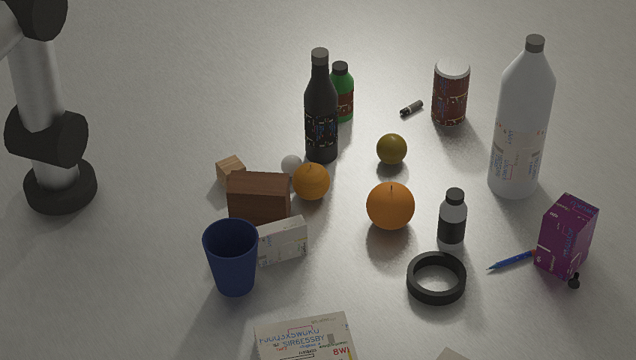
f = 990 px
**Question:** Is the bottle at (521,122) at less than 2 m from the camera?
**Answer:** yes

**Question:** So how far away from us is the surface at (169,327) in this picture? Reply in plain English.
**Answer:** The distance between the lens and the surface at (169,327) is 1.54 m.

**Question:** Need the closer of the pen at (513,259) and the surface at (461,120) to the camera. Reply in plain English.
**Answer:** Between the pen at (513,259) and the surface at (461,120), the one more in the foreground is the pen at (513,259).

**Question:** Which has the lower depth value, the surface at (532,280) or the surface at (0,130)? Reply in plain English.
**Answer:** When the surface at (532,280) and the surface at (0,130) are compared by distance to the camera, the closer is the surface at (532,280).

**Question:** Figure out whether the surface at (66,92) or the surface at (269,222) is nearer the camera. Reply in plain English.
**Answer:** Looking at the surface at (269,222) and the surface at (66,92), the camera sits closer to the surface at (269,222).

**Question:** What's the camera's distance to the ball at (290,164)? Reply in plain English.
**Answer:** The ball at (290,164) appears at a camera distance of 1.75 m.

